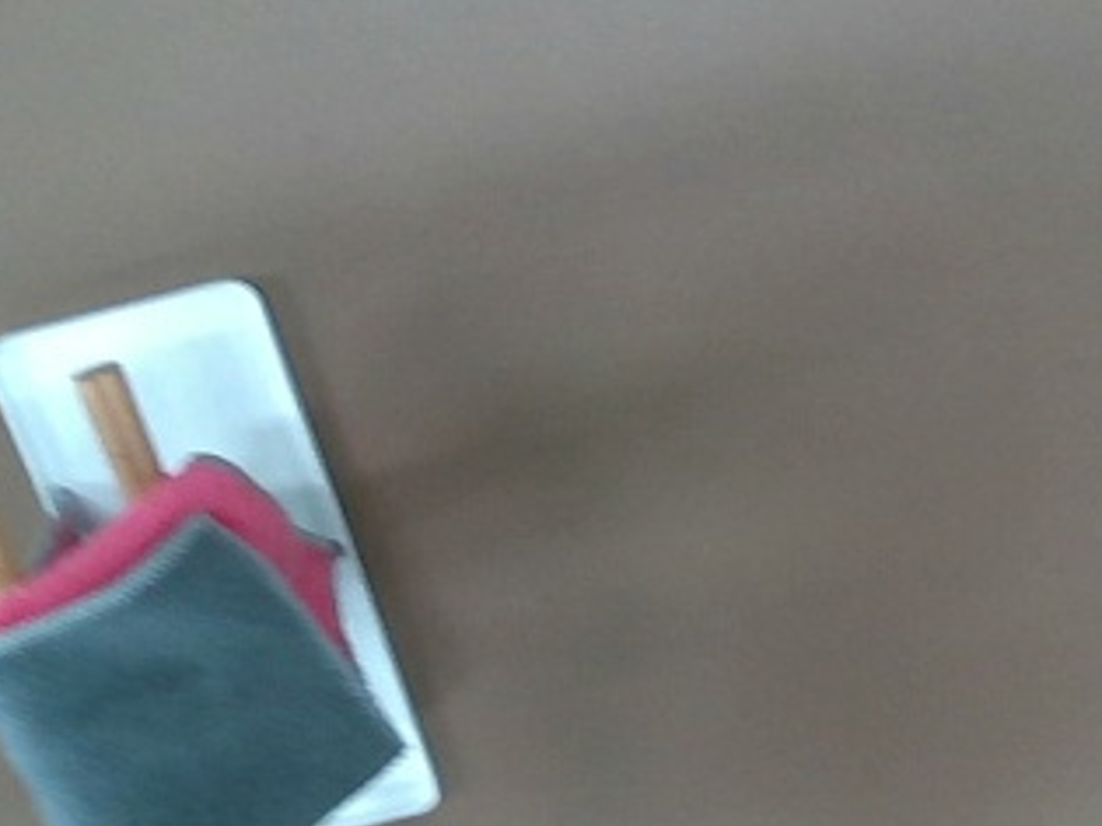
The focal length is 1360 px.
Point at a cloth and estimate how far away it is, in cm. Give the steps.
Location: (183, 719)
Endpoints: (26, 784), (326, 633)
Size in the image = √((326 − 26)² + (784 − 633)²) = 336 px
Physical size ≈ 9.9 cm
Distance from the camera = focal length × physical size ÷ size in the image = 1360 × 9.9 ÷ 336 = 40.1 cm
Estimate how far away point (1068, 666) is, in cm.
57.9
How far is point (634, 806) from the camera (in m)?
0.591
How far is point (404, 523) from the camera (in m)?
0.537
